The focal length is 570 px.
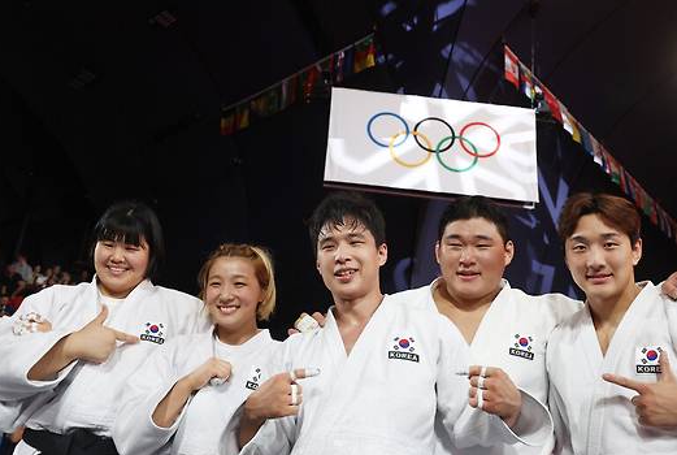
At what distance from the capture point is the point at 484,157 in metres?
5.75

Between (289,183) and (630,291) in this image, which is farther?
(289,183)

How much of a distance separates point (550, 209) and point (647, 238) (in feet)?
12.2

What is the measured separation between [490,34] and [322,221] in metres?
6.60

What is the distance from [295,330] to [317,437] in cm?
94

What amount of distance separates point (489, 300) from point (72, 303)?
174 cm

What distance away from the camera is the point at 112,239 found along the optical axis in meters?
2.43

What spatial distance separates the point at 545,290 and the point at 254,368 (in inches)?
338

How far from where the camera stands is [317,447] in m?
1.70

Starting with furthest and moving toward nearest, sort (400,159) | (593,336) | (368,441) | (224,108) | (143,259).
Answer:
(224,108)
(400,159)
(143,259)
(593,336)
(368,441)

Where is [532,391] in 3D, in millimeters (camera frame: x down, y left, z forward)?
(584, -686, 2052)

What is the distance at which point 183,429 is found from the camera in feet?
6.69

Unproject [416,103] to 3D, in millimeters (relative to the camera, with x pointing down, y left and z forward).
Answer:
(-1268, -794, 5905)

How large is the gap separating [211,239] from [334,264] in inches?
348

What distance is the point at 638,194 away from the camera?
32.1 ft

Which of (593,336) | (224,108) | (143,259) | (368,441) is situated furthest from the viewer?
(224,108)

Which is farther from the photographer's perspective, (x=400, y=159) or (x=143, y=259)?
(x=400, y=159)

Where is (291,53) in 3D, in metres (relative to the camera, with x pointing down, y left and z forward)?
(-2.61, 0.71, 8.61)

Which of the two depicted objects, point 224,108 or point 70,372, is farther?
point 224,108

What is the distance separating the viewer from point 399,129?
574cm

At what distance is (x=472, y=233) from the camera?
2.27 meters

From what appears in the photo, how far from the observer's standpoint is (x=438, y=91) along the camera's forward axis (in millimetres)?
7998

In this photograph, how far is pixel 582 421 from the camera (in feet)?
6.30
